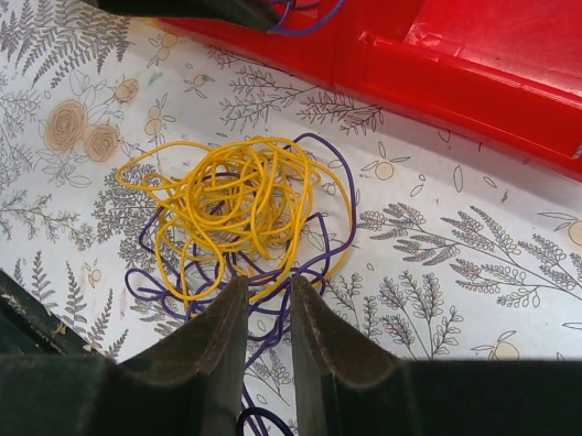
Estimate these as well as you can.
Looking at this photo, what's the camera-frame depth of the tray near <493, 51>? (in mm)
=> It's about 211 mm away.
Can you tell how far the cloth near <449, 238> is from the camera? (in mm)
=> It's roughly 203 mm from the lens.
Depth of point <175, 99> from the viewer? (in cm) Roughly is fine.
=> 28 cm, roughly.
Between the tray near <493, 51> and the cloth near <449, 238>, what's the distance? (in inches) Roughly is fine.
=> roughly 4 in
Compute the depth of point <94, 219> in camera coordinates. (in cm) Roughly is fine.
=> About 28 cm from the camera.
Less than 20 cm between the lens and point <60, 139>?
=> No.
